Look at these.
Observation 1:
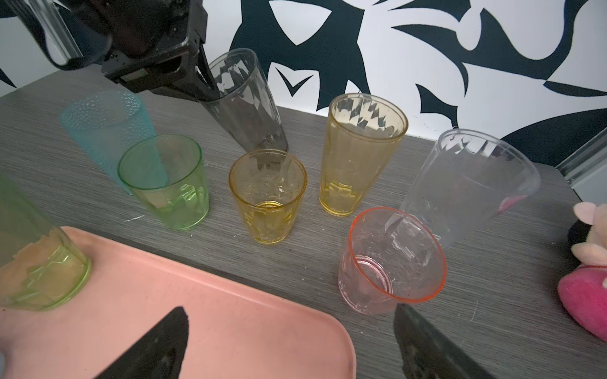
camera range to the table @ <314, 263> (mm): 272
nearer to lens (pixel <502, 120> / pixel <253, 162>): pixel <253, 162>
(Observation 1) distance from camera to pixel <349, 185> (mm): 267
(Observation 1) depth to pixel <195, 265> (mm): 254
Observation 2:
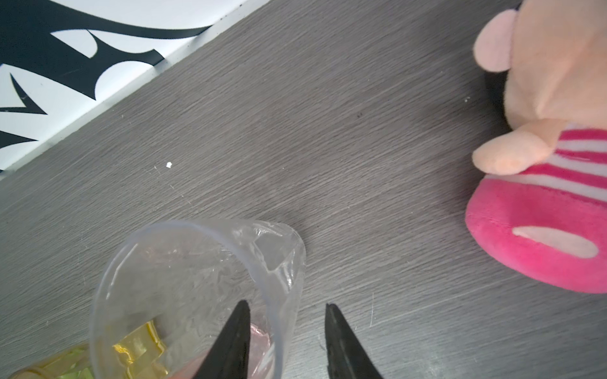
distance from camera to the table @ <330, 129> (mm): 220
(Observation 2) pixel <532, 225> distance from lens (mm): 131
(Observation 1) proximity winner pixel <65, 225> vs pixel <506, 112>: pixel <65, 225>
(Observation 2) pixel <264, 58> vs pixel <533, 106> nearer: pixel <533, 106>
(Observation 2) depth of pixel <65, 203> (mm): 278
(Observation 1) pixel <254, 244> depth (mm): 278
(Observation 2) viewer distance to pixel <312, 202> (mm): 216
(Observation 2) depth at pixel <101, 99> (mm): 283
